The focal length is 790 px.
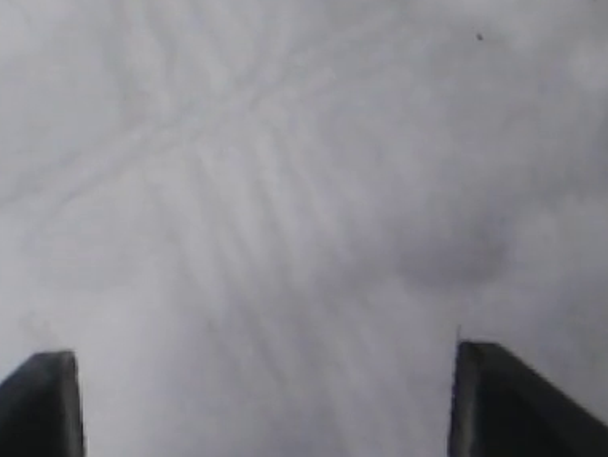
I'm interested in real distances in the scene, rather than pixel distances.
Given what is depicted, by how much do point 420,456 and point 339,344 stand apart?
0.110 feet

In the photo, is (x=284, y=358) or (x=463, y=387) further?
(x=284, y=358)

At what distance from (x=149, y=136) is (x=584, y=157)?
105 millimetres

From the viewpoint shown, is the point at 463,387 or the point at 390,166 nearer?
the point at 463,387

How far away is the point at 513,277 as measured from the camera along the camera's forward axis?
0.20m

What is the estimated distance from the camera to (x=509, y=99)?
7.50 inches

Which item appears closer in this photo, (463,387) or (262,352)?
(463,387)

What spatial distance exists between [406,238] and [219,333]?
0.05m

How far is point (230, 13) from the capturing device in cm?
18.7

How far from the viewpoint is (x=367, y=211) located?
192mm

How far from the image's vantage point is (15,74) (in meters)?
0.19

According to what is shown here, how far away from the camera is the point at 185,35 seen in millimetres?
187

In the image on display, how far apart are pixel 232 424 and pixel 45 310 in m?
0.05

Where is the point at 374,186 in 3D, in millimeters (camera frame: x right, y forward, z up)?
(17, 191, 10)

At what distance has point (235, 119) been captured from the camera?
0.620 ft

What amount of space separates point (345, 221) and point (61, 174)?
0.230 feet

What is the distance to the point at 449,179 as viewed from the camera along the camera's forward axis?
192mm

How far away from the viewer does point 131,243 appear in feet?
0.63

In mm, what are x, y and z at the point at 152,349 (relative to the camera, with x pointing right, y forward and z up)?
(-37, 193, -29)

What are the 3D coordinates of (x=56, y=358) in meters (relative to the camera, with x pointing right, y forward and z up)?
(-0.035, 0.110, -0.018)
